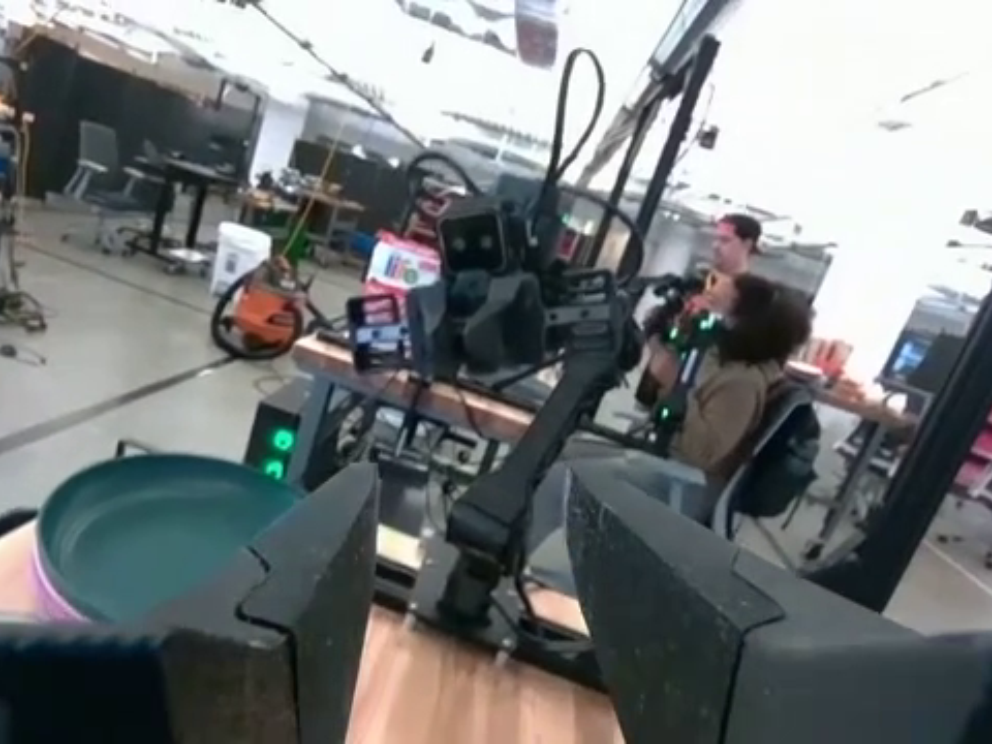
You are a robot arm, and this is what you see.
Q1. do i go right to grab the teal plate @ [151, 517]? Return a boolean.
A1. False

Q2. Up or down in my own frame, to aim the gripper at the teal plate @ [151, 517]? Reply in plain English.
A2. In the gripper's own frame, pointing straight at the teal plate @ [151, 517] requires the gripper to move down.

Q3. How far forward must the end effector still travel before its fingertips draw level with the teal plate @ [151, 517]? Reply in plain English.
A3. The along-axis distance from the fingertips to the teal plate @ [151, 517] works out to 31.1cm.

